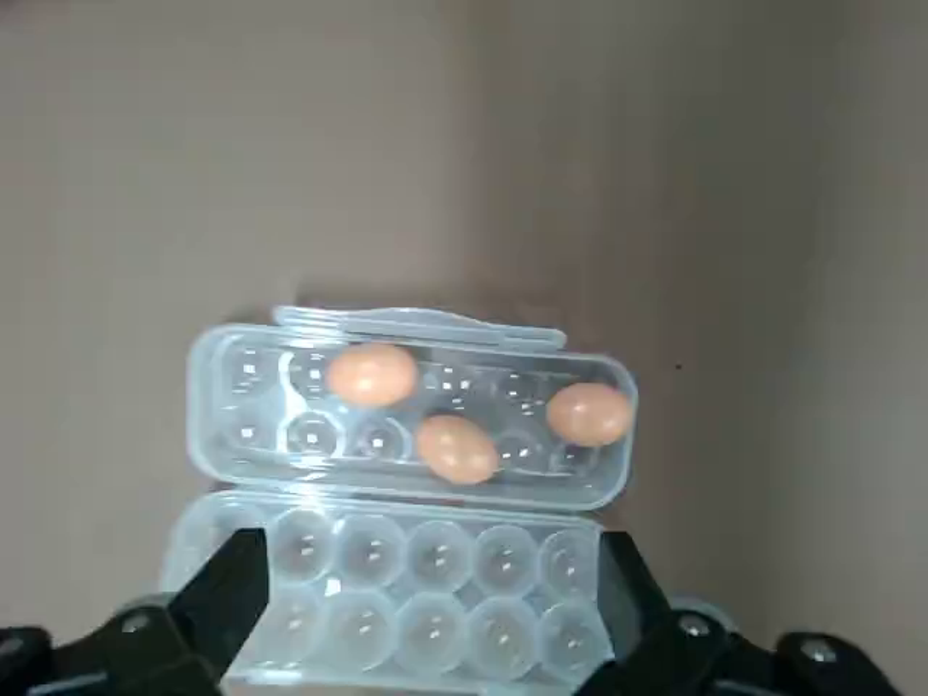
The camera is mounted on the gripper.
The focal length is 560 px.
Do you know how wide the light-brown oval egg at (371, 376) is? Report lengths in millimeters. 40 millimeters
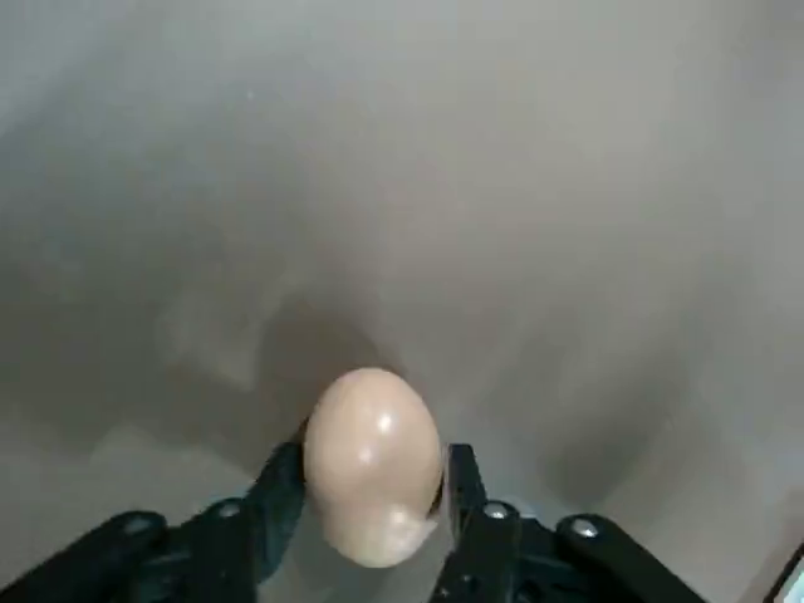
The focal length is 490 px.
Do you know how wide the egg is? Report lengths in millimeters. 40 millimeters
